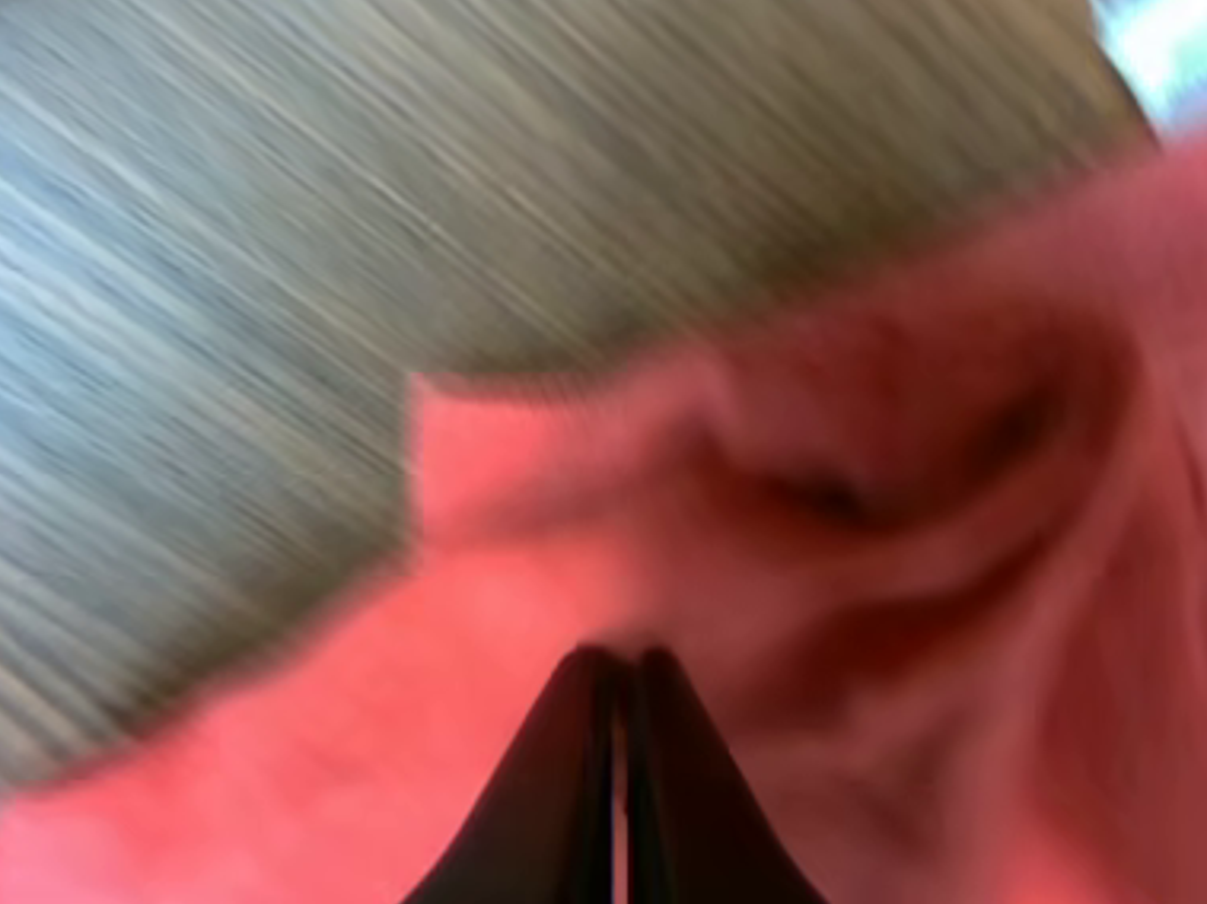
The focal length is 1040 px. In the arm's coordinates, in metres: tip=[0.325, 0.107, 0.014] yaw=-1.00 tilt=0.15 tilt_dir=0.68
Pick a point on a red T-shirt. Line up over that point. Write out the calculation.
Red T-shirt: at (1119, 536)
Going straight down, the gripper lands at: (623, 570)
Offset right in the image ≈ 0.054 m
Offset up in the image ≈ 0.007 m
Image right, in the arm's axes = (cos(yaw), sin(yaw)) = (cos(-1.00), sin(-1.00)) = (0.540, -0.841)
Image up, in the arm's axes = (-sin(yaw), cos(yaw)) = (0.841, 0.540)
Move = offset right * image right + offset up * image up = 0.054 * (0.540, -0.841) + 0.007 * (0.841, 0.540) = (0.035, -0.042) m
New position = tip + move = (0.325, 0.107) + (0.035, -0.042) = (0.360, 0.065) m
Length of the move = sqrt(0.035^2 + (-0.042)^2) = 0.055 m
Lined up before the move (within 0.02 m)? 0.055 >= 0.02, so no
